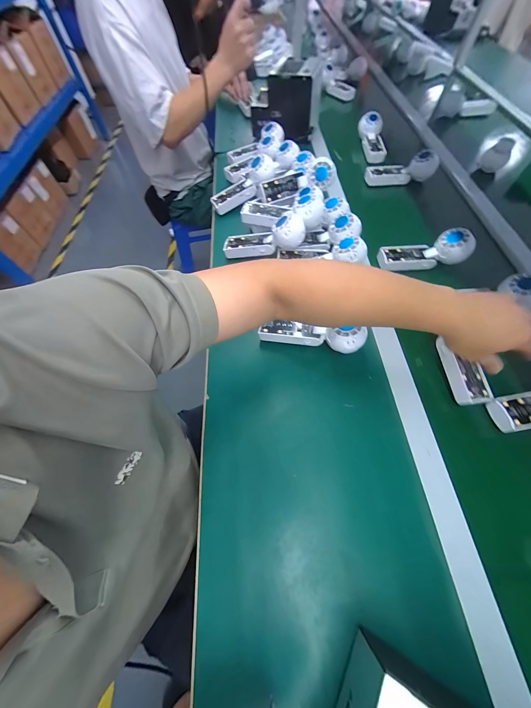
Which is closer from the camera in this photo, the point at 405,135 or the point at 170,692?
the point at 170,692

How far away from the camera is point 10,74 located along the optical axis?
1.384 m

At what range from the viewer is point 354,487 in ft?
1.227

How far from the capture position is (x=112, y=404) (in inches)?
7.46

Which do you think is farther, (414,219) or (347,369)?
(414,219)

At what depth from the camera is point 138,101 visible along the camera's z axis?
2.094ft

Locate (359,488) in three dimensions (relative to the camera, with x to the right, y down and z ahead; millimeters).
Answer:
(140, 200, 371)

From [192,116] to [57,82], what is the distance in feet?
5.781

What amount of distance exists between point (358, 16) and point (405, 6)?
0.461 metres

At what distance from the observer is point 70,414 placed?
0.172 meters

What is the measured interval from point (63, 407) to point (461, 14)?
2.242 m

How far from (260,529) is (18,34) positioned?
2.634 m

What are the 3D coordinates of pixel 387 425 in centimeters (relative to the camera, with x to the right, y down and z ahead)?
(19.3, 11.3, 39.1)

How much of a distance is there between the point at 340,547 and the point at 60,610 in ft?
0.978

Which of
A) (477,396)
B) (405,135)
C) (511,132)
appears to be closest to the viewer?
(477,396)

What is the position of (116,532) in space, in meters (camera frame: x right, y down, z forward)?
(-0.140, 0.168, 0.234)

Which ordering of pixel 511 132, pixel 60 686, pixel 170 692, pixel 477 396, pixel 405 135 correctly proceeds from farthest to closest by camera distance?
pixel 405 135, pixel 511 132, pixel 170 692, pixel 477 396, pixel 60 686

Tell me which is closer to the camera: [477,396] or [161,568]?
[161,568]

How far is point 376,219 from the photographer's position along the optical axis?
2.520 feet

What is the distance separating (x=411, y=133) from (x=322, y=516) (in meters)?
1.661

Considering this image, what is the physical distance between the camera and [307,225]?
0.494 metres

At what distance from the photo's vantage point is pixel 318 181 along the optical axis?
55.3 cm

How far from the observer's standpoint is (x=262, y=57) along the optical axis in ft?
3.459
